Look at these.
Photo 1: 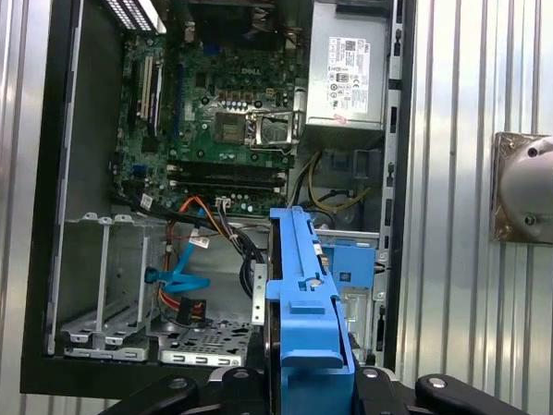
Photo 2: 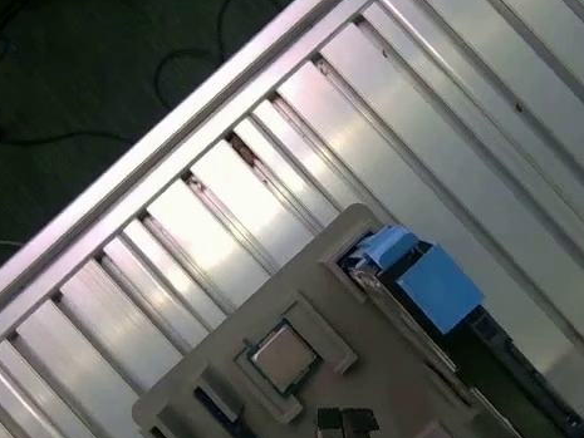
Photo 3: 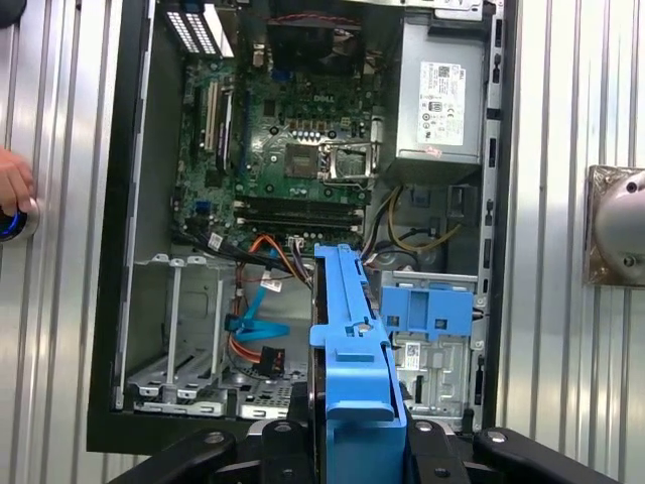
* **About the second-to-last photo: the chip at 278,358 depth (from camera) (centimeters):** 31.4
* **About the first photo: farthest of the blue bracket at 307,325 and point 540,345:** point 540,345
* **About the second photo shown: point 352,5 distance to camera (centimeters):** 34.9
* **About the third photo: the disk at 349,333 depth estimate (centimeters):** 13.8
